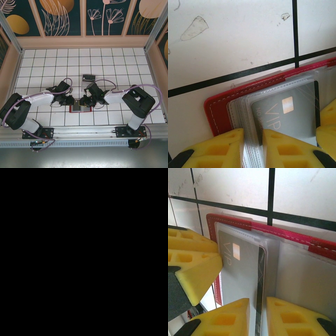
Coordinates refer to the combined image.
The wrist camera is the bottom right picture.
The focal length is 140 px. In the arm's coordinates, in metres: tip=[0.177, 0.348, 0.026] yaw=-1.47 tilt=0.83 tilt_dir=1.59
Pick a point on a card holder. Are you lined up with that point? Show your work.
Card holder: at (290, 234)
Spot straight below the gripper: (257, 304)
Gap right in the picture ≈ 0.013 m
Gap up in the picture ≈ 0.048 m
Picture right, in the arm's axes = (cos(yaw), sin(yaw)) = (cos(-1.47), sin(-1.47)) = (0.101, -0.995)
Picture up, in the arm's axes = (-sin(yaw), cos(yaw)) = (0.995, 0.101)
Move = gap right · picture right + gap up · picture up = 0.013 · (0.101, -0.995) + 0.048 · (0.995, 0.101) = (0.049, -0.008) m
Target = tip + move = (0.177, 0.348) + (0.049, -0.008) = (0.226, 0.340) m
Distance to move = √(0.049² + (-0.008)²) = 0.050 m
Lined up (within 0.02 m)? 0.050 ≥ 0.02, so no
